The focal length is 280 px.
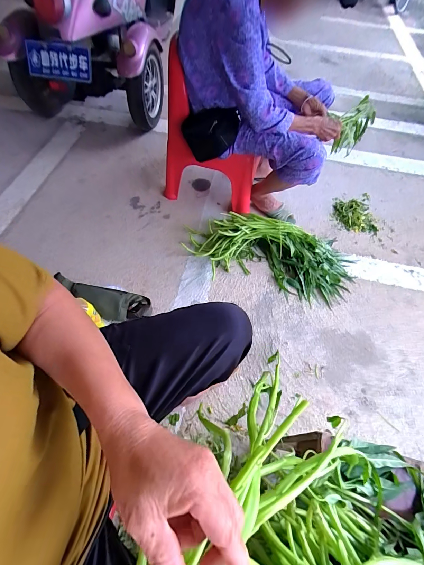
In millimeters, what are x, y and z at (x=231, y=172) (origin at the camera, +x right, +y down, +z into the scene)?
(79, -438, 1097)

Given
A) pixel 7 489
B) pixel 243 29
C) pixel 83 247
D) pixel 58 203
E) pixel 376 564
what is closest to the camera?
pixel 7 489

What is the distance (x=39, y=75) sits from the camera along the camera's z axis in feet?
3.96

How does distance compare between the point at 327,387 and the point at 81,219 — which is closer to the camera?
the point at 327,387

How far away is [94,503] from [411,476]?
20.12 inches

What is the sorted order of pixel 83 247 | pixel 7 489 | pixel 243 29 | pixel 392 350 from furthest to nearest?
1. pixel 83 247
2. pixel 392 350
3. pixel 243 29
4. pixel 7 489

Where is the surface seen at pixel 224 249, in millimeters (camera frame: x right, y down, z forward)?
(51, -135, 1125)

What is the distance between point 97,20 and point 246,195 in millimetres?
1010

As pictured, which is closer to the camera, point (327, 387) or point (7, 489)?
point (7, 489)

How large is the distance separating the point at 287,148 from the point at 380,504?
2.986 feet

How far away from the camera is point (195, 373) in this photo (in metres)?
0.46

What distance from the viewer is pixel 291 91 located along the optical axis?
104.3cm

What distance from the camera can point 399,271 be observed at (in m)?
1.18

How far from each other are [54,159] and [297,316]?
57.83 inches

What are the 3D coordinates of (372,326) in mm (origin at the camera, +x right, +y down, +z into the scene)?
(592, 162, 1027)

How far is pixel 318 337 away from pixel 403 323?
35.0 cm

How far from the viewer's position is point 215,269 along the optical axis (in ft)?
3.52

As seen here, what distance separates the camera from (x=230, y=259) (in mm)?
1112

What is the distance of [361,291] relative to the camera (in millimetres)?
1109

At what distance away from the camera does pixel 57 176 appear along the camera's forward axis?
4.561 ft

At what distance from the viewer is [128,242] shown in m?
1.16
